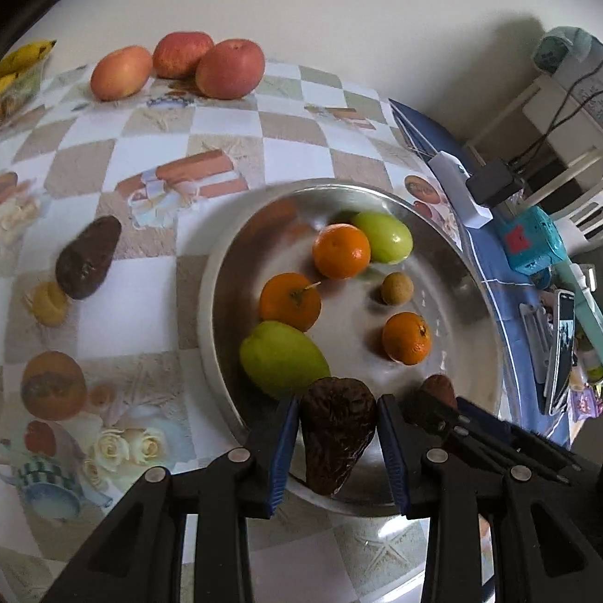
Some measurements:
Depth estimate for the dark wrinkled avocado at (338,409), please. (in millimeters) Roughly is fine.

~110 mm

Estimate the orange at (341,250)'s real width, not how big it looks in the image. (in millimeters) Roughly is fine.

~38 mm

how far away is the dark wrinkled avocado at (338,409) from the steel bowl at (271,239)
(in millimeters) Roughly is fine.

~119 mm

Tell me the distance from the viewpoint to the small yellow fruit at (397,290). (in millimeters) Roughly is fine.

~199 mm

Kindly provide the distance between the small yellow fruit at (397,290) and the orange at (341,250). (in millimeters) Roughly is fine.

~52 mm

